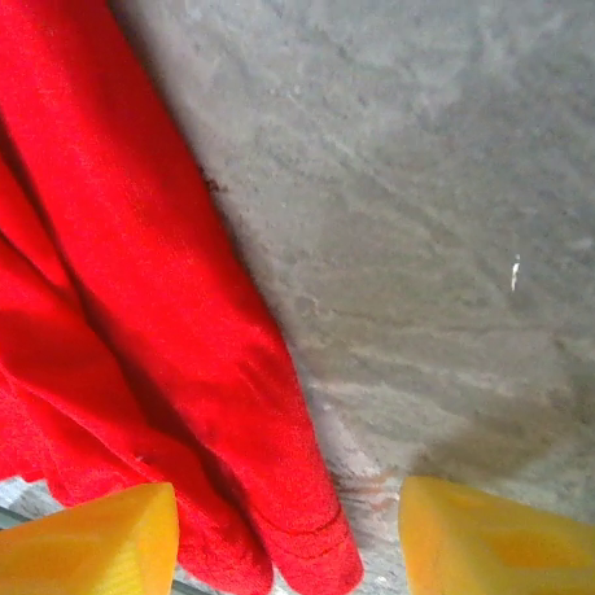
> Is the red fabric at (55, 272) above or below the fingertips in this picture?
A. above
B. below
A
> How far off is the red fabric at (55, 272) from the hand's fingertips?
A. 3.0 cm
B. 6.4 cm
B
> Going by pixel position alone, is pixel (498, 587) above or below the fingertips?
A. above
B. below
B
